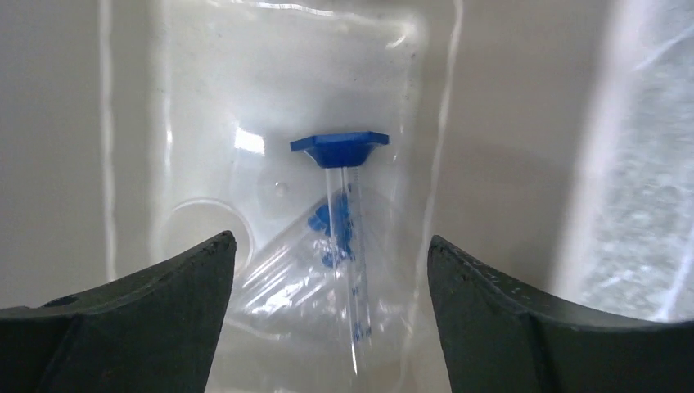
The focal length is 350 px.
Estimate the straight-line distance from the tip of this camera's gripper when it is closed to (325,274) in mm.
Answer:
114

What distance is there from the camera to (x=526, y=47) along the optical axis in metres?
0.233

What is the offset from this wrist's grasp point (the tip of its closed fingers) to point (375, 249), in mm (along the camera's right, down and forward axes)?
(27, 19, 106)

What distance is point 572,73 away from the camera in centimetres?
23.9

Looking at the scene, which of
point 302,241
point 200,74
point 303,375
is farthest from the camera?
point 303,375

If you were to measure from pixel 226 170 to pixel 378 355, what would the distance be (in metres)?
0.180

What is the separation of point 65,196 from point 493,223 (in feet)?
0.971

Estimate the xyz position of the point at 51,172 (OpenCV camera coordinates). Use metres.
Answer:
(-0.192, -0.017, 0.227)

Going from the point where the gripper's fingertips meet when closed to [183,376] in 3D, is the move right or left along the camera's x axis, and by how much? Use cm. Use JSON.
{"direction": "left", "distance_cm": 4.1}

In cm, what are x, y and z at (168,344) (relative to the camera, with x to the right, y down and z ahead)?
(-4.7, 3.8, 9.2)

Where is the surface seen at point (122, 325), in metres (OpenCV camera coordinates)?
(-0.047, 0.026, 0.073)

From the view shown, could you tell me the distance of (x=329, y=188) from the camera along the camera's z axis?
0.243m

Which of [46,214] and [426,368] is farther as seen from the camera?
[426,368]

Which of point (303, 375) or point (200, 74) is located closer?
point (200, 74)

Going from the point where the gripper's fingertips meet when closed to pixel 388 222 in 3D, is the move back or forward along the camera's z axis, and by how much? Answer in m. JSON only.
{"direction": "forward", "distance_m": 0.102}

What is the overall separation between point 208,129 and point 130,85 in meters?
0.052

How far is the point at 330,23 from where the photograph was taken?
0.718 ft

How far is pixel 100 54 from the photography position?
211 millimetres

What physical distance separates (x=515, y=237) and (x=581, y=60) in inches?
5.08

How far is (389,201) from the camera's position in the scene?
0.816 feet

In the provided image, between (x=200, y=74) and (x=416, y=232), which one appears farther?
(x=416, y=232)

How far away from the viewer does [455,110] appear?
23.8 centimetres

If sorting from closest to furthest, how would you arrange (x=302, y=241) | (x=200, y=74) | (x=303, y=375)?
(x=200, y=74) < (x=302, y=241) < (x=303, y=375)

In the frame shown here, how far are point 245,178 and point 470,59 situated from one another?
0.169m

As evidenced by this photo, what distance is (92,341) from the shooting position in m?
0.064

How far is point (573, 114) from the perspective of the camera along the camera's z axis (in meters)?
0.245

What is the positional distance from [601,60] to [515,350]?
0.824 feet
